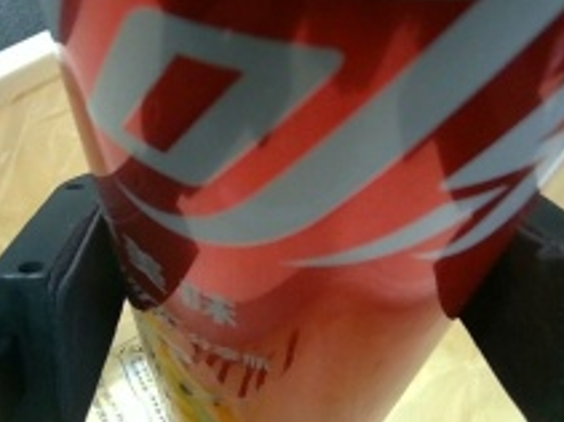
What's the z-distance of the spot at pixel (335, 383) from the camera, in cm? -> 8.2 cm
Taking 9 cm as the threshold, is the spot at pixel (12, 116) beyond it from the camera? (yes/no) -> Yes
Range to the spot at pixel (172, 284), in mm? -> 69 mm
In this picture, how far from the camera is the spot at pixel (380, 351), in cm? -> 7.8 cm
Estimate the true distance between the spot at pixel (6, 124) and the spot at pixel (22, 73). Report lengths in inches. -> 0.6 in
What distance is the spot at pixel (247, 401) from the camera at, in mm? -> 85 mm
